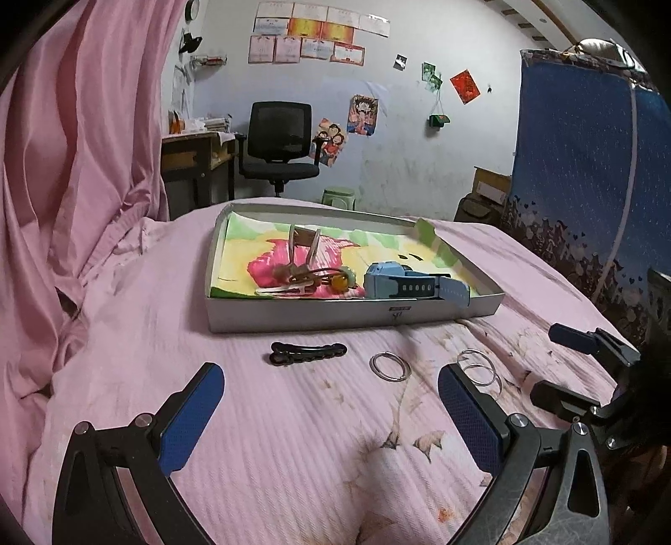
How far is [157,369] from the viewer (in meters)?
0.14

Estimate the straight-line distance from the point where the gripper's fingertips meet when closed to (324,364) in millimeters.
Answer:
54

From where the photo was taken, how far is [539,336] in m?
0.26

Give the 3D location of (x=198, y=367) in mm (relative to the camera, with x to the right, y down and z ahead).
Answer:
(-92, 51, 156)

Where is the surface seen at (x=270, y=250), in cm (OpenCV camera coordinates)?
(-7.8, -5.4, 32.2)

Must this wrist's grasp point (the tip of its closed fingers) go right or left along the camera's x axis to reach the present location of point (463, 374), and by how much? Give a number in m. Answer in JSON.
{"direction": "right", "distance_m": 0.055}

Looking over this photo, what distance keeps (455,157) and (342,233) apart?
2.55 meters

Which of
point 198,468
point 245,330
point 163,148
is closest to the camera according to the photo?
point 198,468

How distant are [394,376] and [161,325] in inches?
7.60

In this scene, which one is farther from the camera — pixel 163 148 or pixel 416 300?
pixel 163 148

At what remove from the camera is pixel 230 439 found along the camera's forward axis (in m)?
0.11

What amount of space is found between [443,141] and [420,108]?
0.42m

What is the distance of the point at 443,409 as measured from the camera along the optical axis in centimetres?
15.2

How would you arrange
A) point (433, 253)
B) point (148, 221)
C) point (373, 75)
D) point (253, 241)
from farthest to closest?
point (373, 75)
point (148, 221)
point (433, 253)
point (253, 241)

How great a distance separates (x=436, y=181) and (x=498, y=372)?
8.526ft

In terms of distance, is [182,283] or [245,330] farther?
[182,283]

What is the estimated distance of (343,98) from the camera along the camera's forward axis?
170.0 centimetres

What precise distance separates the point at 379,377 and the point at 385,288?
89mm

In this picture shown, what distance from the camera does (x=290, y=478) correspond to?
0.10m

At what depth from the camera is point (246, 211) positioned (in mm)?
377

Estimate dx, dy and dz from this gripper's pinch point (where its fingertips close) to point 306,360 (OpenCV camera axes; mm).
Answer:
(-18, 14, 52)

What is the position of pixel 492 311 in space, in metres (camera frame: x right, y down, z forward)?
(0.211, 0.025, 0.292)

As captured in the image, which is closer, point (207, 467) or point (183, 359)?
point (207, 467)

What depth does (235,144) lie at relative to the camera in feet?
4.49

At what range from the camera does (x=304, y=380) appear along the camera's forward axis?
0.535 ft

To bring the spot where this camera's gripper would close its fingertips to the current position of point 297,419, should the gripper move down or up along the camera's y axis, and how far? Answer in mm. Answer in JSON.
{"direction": "down", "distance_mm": 37}

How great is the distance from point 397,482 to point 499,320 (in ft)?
0.86
